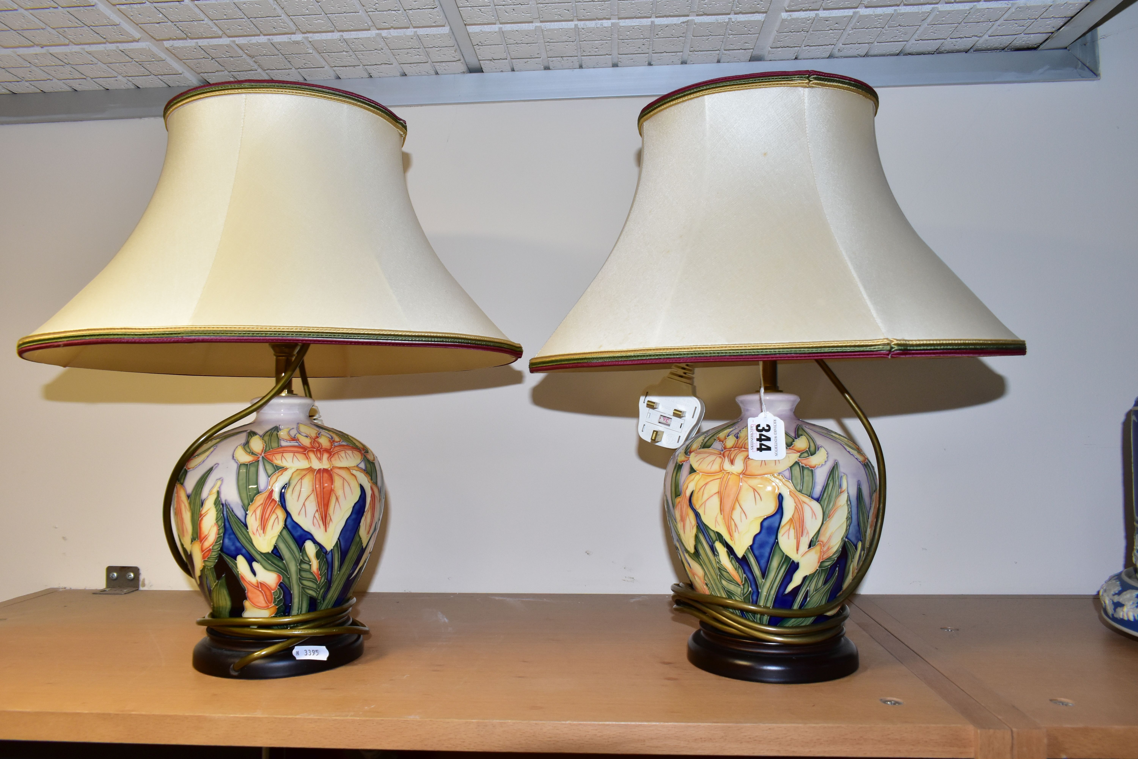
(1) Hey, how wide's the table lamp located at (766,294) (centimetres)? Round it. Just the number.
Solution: 43
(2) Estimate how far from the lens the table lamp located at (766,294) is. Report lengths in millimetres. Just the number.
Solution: 627
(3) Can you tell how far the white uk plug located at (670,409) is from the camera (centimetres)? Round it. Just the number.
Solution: 79
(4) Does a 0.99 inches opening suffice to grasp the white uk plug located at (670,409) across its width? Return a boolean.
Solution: false
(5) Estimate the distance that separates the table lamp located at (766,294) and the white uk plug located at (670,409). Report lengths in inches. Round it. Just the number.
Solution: 7
